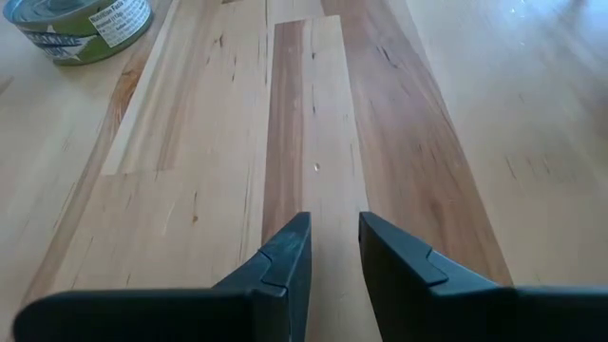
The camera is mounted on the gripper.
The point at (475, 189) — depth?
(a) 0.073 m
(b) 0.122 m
(b)
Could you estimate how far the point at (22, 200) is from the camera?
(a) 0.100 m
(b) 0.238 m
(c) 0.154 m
(c)
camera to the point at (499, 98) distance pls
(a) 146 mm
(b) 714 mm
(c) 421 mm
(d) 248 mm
(a)
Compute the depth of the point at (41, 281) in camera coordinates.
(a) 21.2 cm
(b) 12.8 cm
(b)
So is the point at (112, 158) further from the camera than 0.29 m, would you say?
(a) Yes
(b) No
(b)
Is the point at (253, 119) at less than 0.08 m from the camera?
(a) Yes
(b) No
(b)
